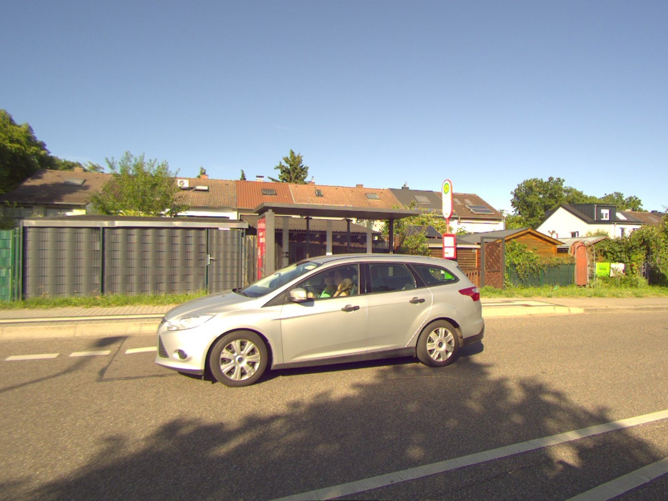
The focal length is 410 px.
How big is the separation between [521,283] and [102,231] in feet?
47.8

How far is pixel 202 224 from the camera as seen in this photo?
11.5 metres

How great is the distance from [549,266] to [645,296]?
13.5 feet

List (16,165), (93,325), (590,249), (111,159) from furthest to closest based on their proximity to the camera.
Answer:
(16,165), (111,159), (590,249), (93,325)

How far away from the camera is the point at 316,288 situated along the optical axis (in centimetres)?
478

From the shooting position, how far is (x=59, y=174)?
33.4 meters

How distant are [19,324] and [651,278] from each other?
24784mm

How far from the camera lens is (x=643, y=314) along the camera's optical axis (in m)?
10.0

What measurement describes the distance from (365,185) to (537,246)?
24703 millimetres

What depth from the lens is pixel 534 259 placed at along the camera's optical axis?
1641 cm

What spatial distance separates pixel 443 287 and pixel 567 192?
7661 cm

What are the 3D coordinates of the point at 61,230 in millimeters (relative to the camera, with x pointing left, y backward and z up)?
(6565, -10191, 461)

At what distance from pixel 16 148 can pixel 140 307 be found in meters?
35.7

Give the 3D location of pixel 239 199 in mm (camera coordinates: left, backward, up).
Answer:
(7642, -33590, 3978)

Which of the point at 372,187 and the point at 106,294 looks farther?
the point at 372,187

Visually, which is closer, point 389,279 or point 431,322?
point 431,322

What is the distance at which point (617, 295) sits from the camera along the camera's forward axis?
523 inches

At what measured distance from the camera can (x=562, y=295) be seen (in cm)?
1298

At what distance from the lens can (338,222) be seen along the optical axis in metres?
13.9

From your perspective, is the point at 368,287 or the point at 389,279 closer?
the point at 368,287

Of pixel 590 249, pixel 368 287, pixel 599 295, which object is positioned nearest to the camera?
pixel 368 287

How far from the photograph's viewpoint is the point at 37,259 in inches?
392

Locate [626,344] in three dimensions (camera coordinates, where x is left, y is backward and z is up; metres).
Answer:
(-4.87, -6.66, -1.51)
